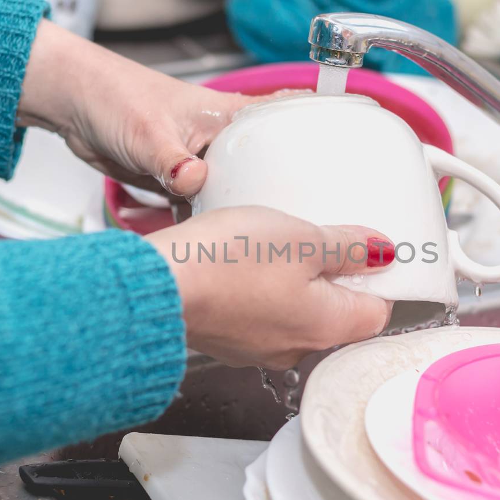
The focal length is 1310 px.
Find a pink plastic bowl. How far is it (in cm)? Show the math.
Pixel: (282, 81)
Edges: (104, 186), (407, 89)
Apparent span = √((407 - 104)² + (186 - 89)²) = 318 px
True span ≈ 18.8 cm
Depth = focal length × true span / apparent span = 1310 × 18.8 / 318 = 77.4 cm
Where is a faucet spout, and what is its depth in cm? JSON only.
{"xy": [481, 92], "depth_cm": 67.0}
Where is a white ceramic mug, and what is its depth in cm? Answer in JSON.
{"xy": [356, 188], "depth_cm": 54.2}
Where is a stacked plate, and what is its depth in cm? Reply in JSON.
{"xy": [11, 202], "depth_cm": 80.4}
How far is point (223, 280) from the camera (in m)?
0.52
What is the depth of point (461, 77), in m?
0.66
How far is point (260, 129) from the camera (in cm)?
55.5
